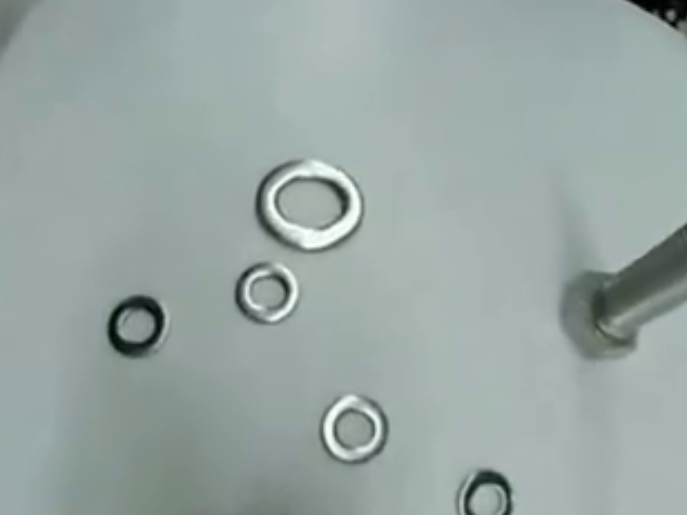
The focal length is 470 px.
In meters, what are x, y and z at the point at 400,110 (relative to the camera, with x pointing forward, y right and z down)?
(0.191, 0.025, -0.062)

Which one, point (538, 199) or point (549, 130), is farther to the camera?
point (549, 130)

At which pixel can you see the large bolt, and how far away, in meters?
(645, 284), 0.125 meters

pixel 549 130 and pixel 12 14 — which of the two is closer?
pixel 549 130

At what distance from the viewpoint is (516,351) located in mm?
150

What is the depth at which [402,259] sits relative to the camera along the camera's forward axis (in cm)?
15.7

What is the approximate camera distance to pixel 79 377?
12.1 centimetres

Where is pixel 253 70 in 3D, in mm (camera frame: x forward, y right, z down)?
(191, -34, -82)

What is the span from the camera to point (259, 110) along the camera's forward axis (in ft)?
0.588

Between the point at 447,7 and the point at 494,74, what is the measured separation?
2.35 inches

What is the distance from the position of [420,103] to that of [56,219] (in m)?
0.150

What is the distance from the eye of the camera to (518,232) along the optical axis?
0.173 metres

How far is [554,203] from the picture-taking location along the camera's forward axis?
0.605 ft

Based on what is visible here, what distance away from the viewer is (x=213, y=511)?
11.1cm

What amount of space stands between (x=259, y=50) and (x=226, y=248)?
10.5 cm

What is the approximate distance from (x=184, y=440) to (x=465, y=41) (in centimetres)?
22.9

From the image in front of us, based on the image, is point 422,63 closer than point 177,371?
No

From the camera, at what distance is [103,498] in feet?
0.348
